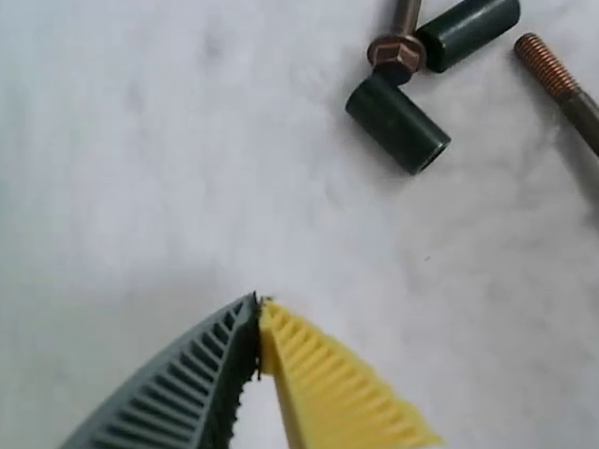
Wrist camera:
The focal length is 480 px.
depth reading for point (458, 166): 6 inches
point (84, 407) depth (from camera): 6 inches
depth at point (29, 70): 7 inches
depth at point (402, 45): 6 inches
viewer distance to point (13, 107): 6 inches
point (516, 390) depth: 6 inches
